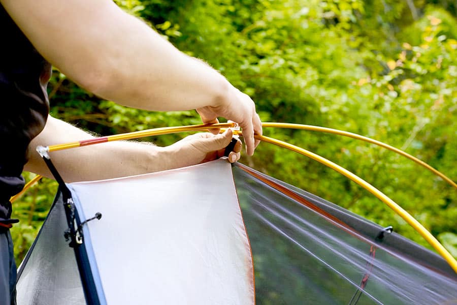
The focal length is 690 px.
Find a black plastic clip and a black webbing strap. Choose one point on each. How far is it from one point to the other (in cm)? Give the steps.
Black plastic clip: at (78, 232), depth ≈ 116.6 cm
Black webbing strap: at (58, 178), depth ≈ 115.6 cm
Offset in the image plane ≈ 9.6 cm
Depth offset = 116.6 - 115.6 = 1.0 cm
Total distance = √(offset in the image plane² + depth offset²) = √(9.6² + 1.0²) = 9.7 cm
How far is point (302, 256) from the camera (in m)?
1.406
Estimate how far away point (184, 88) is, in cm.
104.7
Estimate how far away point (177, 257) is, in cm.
132.5
